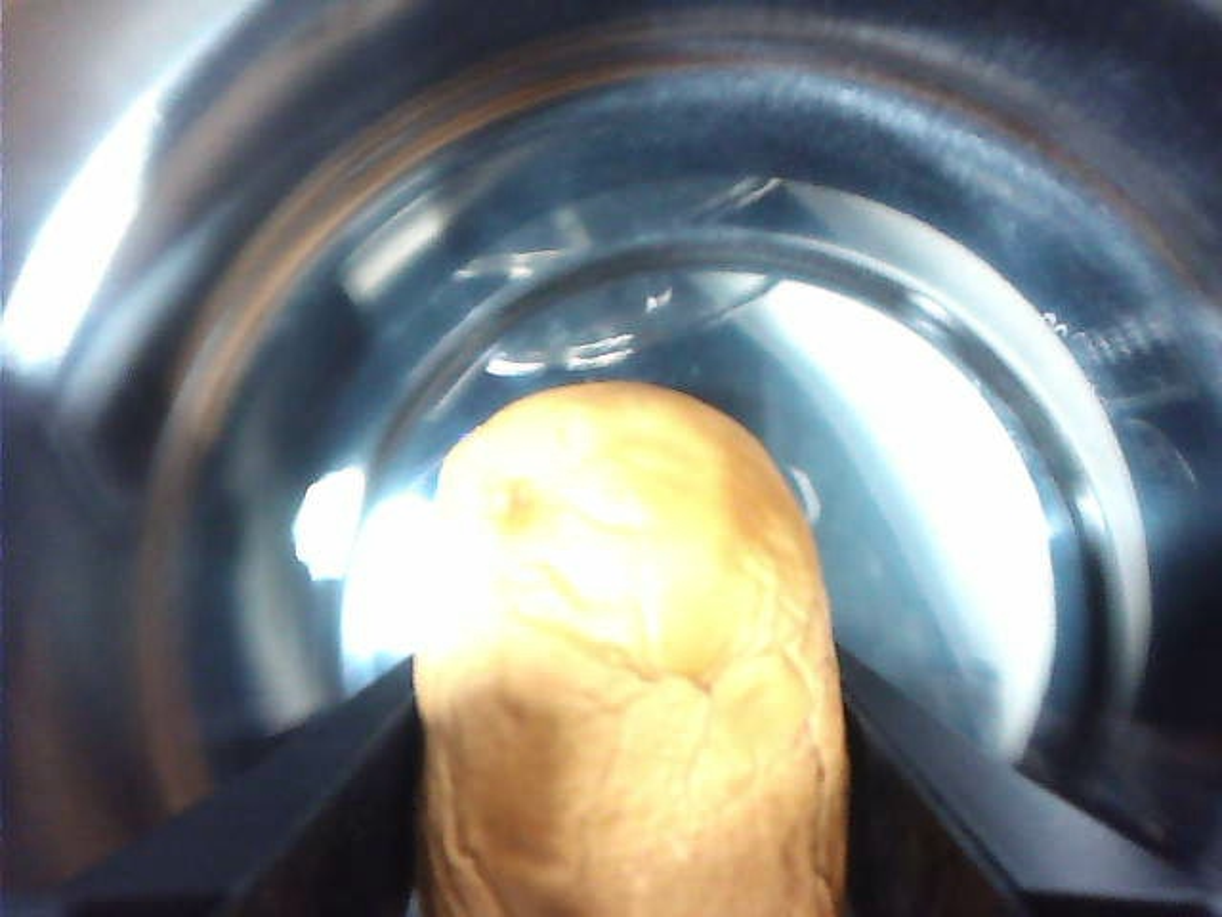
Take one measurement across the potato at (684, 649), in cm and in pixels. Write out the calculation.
Actual size ≈ 4.6 cm
Edge pixels: (419, 649), (833, 649)
Size in pixels = 833 − 419 = 414 px
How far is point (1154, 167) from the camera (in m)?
0.108
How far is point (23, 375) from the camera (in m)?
0.108
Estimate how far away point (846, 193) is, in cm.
13.0
